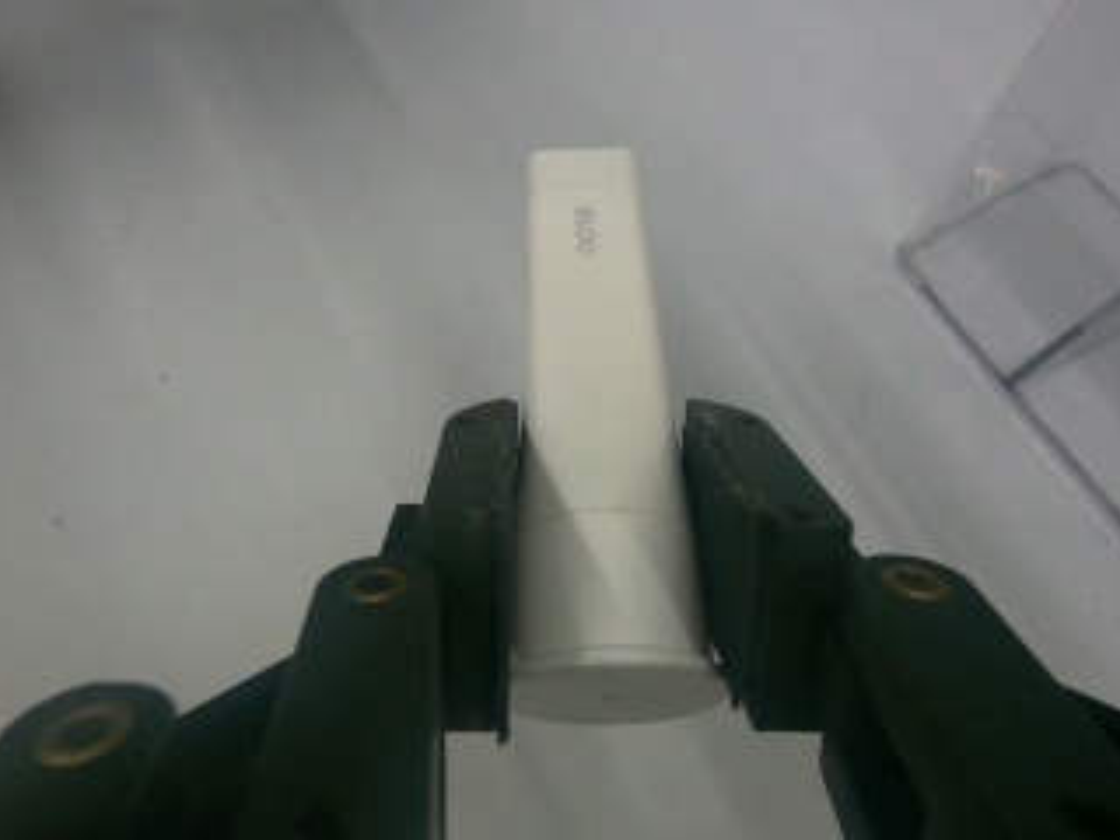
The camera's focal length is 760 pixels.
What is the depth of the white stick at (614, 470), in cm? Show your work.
Real span: about 7.5 cm
Edges: (614, 148), (614, 722)
Span in the image = 722 - 148 = 574 px
Distance from the camera = focal length * real span / span in the image = 760 * 7.5 / 574 = 9.9 cm
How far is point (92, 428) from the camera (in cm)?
18.8
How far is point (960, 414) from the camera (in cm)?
17.3
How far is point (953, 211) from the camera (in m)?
0.19
